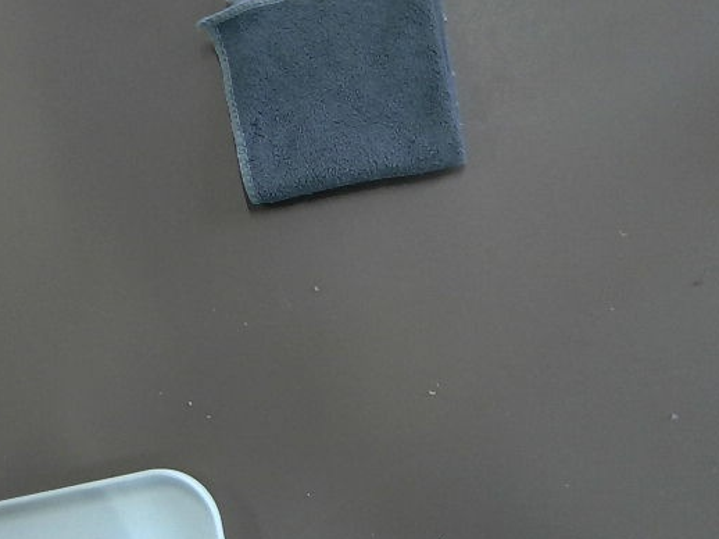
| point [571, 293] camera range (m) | 0.345 |
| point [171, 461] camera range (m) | 0.356 |
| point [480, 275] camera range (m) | 0.350 |
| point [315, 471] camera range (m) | 0.348 |
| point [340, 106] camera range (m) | 0.357 |
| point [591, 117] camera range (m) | 0.354 |
